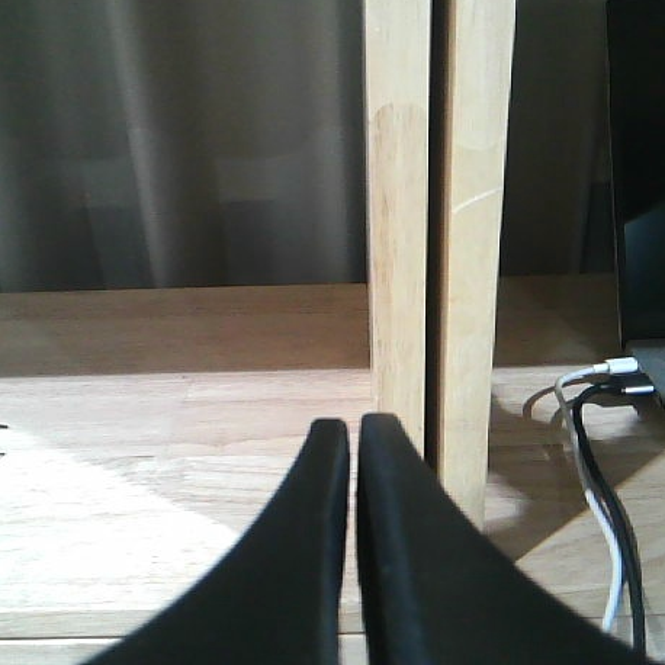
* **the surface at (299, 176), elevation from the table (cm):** 6.7
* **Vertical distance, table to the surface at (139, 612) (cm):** 0.0
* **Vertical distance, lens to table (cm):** 23.7
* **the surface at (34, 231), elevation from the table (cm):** 2.7
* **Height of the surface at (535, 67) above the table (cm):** 15.3
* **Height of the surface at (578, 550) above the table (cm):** 0.0
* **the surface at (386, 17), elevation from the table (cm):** 22.1
